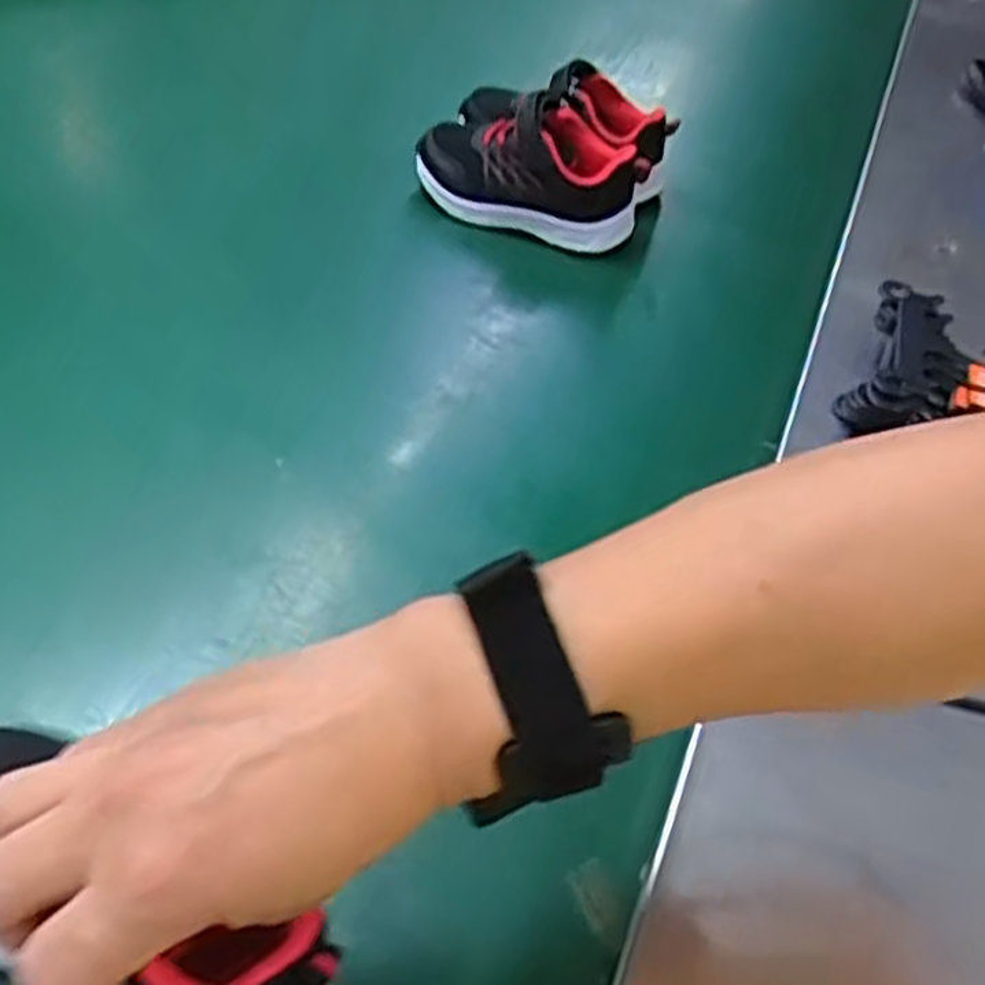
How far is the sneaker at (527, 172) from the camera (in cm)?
67.3
